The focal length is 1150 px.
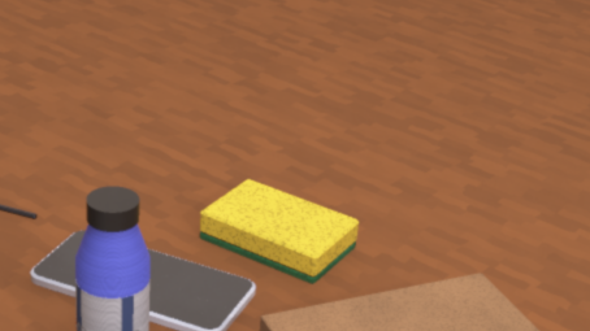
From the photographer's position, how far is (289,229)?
848 millimetres

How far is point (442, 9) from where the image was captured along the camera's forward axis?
1.36 meters

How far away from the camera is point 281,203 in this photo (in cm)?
88.0

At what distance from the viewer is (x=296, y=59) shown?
1.19 metres

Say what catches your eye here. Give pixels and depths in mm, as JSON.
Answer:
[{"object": "sponge", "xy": [280, 230], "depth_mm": 845}]

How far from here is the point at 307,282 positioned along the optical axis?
831mm

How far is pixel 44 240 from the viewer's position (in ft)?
2.80
